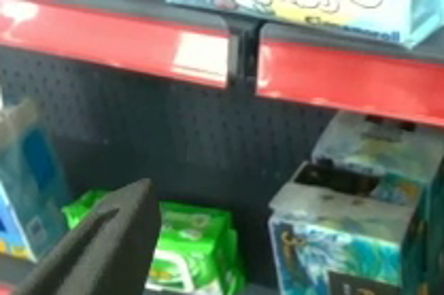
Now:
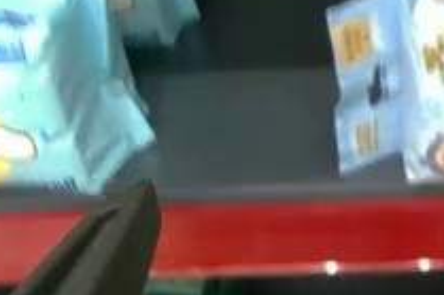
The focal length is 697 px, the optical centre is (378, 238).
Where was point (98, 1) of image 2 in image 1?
out of view
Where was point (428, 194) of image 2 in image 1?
out of view
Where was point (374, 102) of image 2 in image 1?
out of view
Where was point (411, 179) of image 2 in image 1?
out of view
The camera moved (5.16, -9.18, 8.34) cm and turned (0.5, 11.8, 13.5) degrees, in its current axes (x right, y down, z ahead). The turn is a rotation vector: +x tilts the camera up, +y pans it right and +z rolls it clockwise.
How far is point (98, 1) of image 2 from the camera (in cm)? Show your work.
Match in image 1: out of view, so can't triangulate
Estimated depth ≈ 36.1 cm
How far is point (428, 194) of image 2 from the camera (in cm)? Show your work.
Match in image 1: out of view, so can't triangulate
Estimated depth ≈ 38.0 cm
